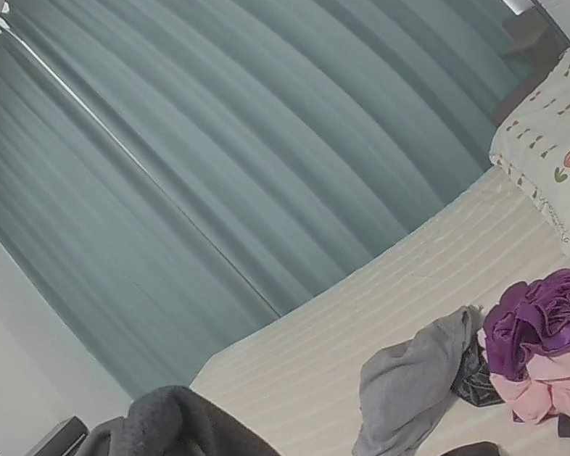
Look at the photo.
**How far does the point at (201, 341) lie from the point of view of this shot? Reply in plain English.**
In this image, the depth of the point at (201, 341) is roughly 2.28m.

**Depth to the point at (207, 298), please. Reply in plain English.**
The distance from the camera to the point at (207, 298) is 2.14m.

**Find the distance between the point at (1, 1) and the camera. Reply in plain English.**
The point at (1, 1) has a depth from the camera of 1.69m.

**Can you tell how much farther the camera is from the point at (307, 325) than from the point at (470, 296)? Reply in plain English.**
Relative to the point at (470, 296), the point at (307, 325) is further back by 0.56m.

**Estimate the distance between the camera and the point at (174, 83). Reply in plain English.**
From the lens, the point at (174, 83) is about 1.72m away.

